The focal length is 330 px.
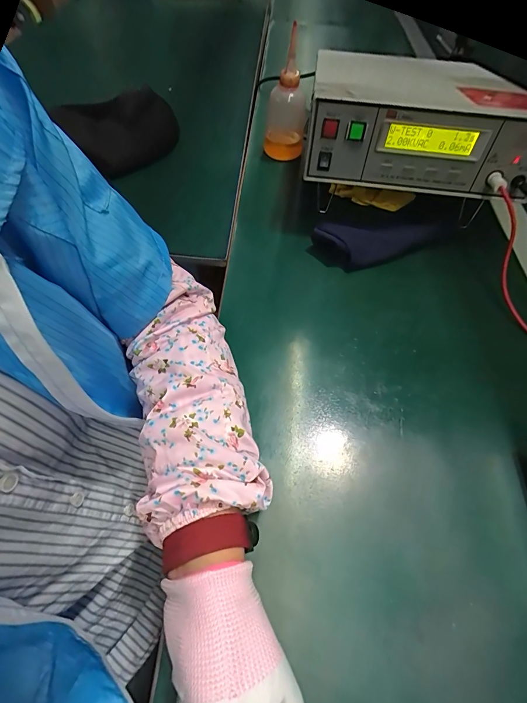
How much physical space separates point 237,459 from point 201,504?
3.5 cm

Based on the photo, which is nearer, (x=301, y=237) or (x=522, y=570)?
(x=522, y=570)

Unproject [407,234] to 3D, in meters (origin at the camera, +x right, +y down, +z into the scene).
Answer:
(0.197, -0.160, 0.456)

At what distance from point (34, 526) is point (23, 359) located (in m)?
0.14

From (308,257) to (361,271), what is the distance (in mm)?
75

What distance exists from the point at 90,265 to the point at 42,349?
7.8 centimetres

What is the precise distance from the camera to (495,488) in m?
0.30

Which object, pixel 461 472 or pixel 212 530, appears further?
pixel 461 472

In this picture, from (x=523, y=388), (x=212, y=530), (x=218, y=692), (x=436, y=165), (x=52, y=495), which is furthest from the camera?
(x=436, y=165)

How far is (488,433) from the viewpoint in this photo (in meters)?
0.33

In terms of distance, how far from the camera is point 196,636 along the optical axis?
177mm

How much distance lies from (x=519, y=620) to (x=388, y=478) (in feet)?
0.42

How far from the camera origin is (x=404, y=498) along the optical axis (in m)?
0.29

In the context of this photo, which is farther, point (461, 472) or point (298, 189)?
point (298, 189)

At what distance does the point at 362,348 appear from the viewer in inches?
14.91

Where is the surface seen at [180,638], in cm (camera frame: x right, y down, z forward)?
(-4.6, 15.9, 18.4)

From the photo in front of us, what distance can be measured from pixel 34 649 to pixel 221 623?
0.17 meters

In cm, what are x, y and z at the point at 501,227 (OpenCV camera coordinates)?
(32.4, -16.8, 45.4)

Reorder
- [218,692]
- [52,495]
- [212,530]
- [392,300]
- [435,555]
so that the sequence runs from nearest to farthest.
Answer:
[218,692], [212,530], [52,495], [435,555], [392,300]

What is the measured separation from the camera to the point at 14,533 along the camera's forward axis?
221mm

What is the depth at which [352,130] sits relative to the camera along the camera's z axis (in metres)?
0.38

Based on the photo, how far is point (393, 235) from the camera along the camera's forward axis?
454mm

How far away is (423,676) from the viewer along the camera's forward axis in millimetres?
229
